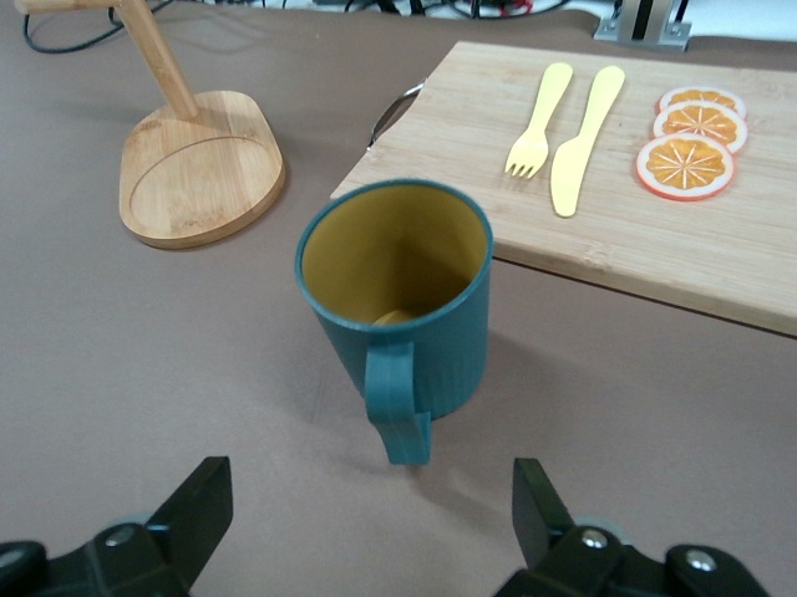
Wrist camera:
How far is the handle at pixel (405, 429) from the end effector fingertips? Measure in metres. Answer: 0.029 m.
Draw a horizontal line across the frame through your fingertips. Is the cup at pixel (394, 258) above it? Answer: Yes.
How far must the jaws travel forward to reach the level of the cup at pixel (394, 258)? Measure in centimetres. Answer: 10.2 cm.
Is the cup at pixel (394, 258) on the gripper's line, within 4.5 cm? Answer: No.
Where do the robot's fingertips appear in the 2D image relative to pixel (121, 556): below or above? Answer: Above.
